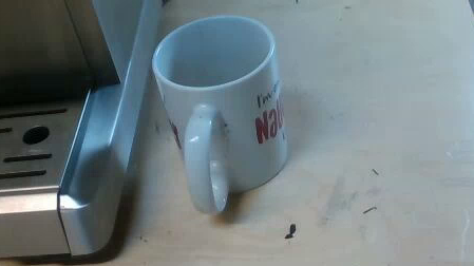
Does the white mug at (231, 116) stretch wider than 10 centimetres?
No.
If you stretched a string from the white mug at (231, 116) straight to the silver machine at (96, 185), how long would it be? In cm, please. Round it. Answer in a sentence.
The distance of the white mug at (231, 116) from the silver machine at (96, 185) is about 10 centimetres.
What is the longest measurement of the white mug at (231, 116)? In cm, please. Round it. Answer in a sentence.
The actual length of the white mug at (231, 116) is close to 12 centimetres.
